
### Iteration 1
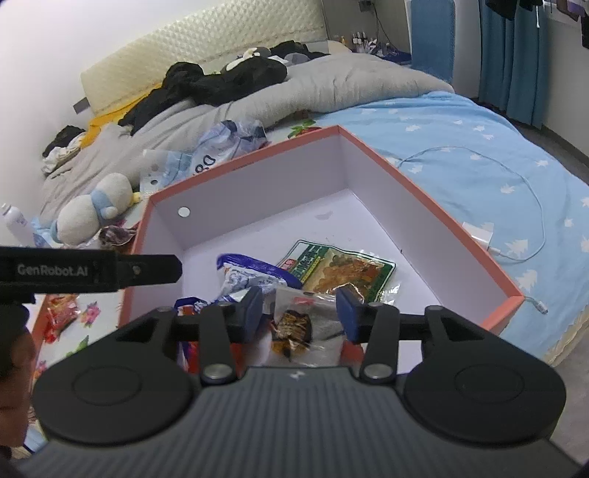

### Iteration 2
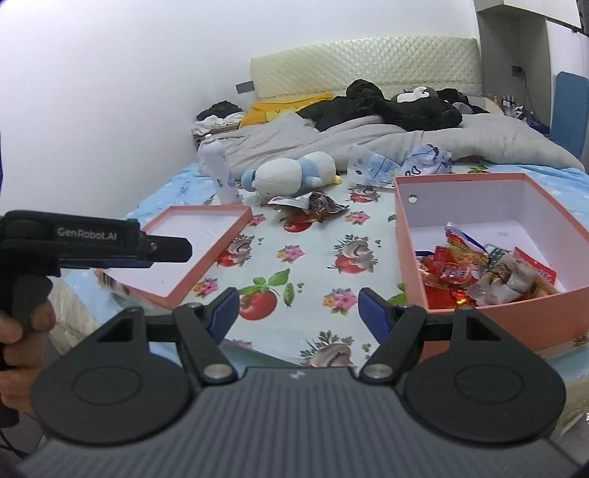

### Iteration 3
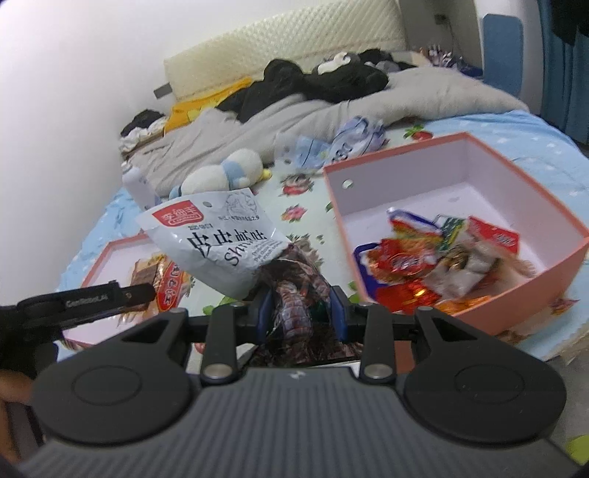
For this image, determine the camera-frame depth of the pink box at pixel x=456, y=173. ~0.490 metres
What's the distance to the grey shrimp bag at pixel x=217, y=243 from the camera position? ~0.127 metres
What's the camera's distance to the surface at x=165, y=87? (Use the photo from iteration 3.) ~1.836 metres
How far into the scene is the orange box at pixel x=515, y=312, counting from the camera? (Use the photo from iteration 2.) ~0.198 metres
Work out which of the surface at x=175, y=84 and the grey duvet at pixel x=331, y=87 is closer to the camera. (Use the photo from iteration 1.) the grey duvet at pixel x=331, y=87
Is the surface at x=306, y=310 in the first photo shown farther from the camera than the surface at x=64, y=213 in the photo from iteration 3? nope
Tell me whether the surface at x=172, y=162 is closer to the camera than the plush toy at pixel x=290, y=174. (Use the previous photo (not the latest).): nope
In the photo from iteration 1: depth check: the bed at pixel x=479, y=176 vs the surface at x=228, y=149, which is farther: the surface at x=228, y=149
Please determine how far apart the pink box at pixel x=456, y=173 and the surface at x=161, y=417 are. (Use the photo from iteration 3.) ~0.592 metres
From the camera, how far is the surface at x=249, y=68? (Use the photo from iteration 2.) ~2.006 metres
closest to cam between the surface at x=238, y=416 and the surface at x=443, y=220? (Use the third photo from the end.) the surface at x=238, y=416
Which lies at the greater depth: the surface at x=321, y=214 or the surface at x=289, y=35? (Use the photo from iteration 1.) the surface at x=289, y=35
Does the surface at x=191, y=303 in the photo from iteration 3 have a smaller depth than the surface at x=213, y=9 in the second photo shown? yep
